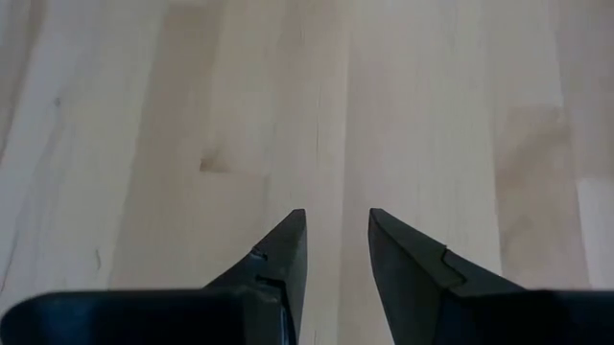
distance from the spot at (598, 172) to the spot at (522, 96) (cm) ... 6
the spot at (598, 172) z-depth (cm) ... 19
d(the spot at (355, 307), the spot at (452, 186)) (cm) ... 9
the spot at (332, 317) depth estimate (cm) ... 18
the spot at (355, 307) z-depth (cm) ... 18
